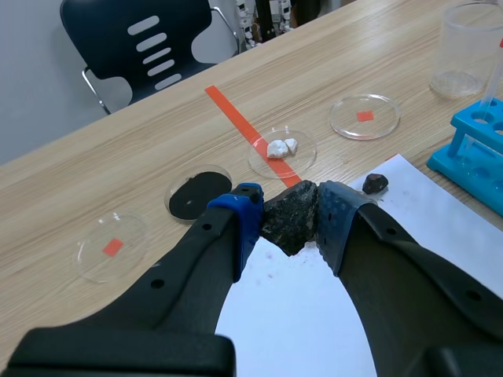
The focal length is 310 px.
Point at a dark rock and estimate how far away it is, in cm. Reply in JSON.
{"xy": [288, 217], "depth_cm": 13.3}
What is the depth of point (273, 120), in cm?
46.2
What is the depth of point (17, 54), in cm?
105.3
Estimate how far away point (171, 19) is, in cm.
105.7
